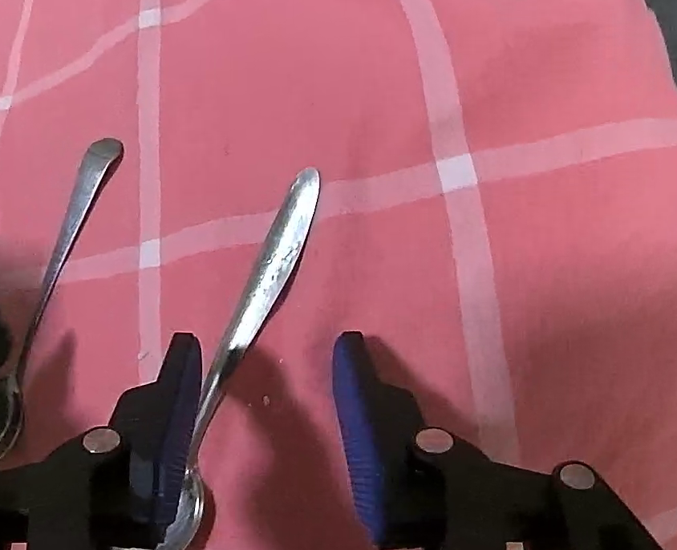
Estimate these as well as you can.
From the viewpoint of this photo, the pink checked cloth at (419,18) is 5.3 inches away.
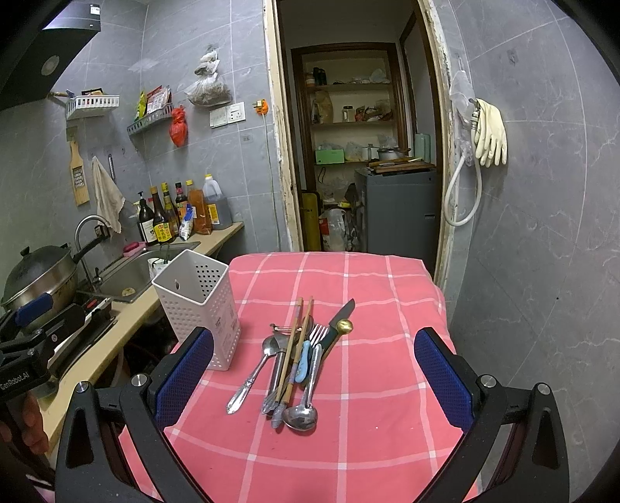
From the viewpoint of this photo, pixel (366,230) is 55.9 inches away.
